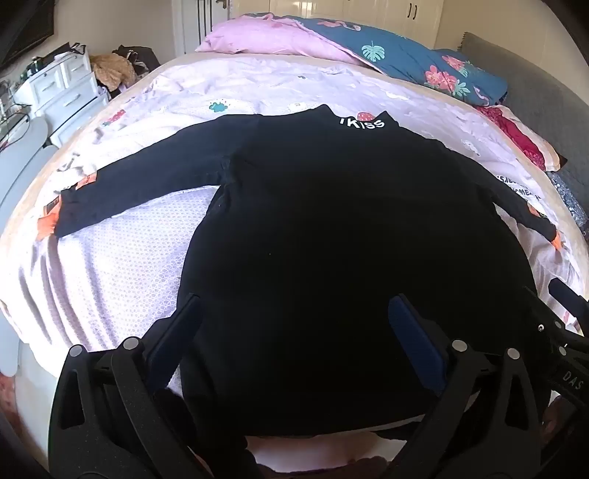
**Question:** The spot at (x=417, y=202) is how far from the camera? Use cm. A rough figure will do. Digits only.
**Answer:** 25

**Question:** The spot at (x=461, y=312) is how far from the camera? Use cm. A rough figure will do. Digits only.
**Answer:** 17

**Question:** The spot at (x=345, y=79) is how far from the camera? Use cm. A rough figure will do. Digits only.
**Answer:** 57

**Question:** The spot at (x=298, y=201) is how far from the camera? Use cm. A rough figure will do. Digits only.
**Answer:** 23

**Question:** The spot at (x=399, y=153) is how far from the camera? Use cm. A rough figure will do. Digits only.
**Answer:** 32

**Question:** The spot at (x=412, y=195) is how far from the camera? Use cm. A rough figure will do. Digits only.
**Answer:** 26

